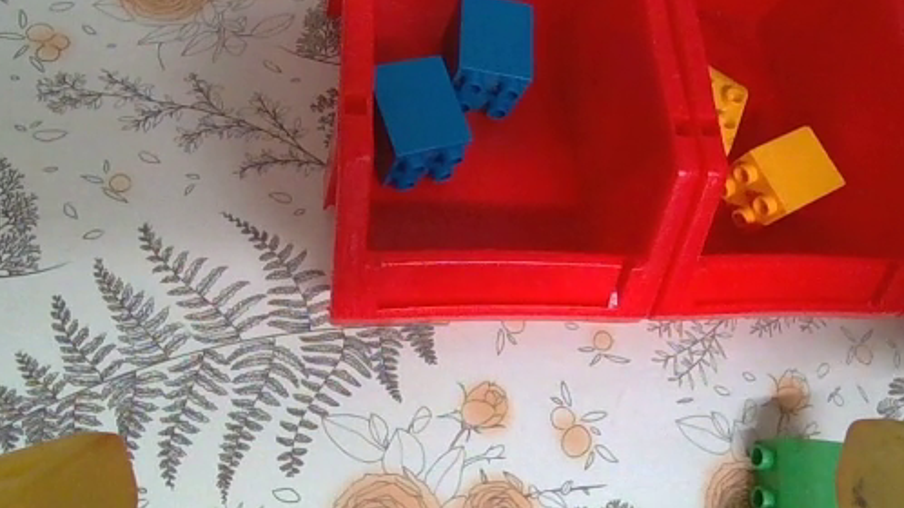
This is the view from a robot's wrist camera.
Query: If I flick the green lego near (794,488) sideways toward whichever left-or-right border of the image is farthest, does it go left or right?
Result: left
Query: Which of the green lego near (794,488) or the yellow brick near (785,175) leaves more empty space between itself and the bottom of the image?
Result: the yellow brick
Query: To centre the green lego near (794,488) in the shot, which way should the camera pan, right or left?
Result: right
